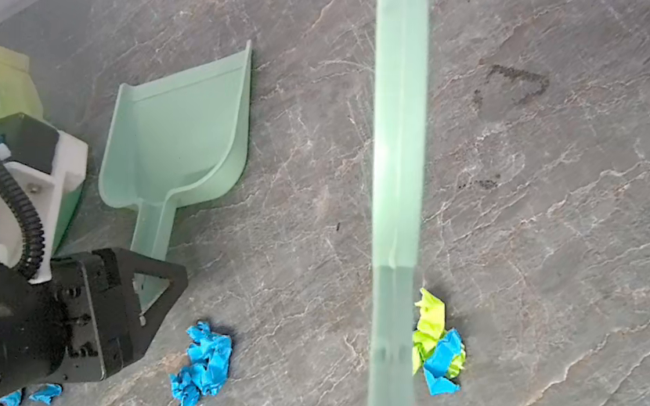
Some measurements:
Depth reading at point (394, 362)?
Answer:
9.7 cm
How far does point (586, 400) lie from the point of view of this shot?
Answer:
27.5 cm
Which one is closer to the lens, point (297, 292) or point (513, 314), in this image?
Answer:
point (513, 314)
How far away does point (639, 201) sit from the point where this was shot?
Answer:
28.3 cm
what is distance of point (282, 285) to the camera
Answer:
38.9 cm
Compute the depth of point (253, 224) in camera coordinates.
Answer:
41.5 cm
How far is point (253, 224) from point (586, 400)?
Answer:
25.6 cm
